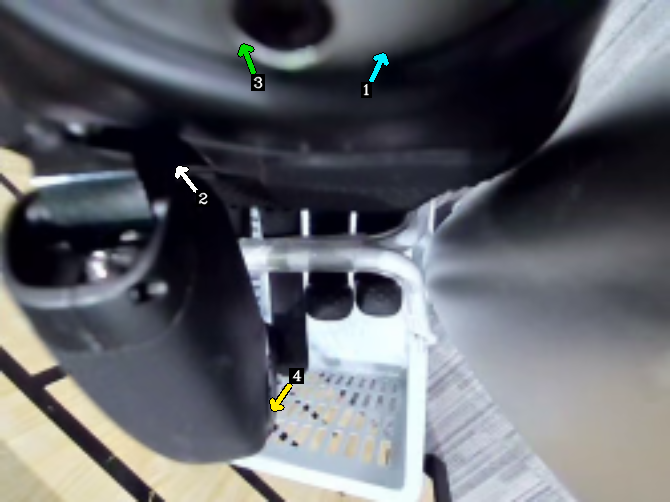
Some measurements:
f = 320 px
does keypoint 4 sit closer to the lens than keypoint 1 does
nope
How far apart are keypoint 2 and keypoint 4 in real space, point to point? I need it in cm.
6.8
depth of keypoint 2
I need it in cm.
5.0
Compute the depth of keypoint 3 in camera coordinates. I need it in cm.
3.8
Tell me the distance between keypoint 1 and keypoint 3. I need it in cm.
1.7
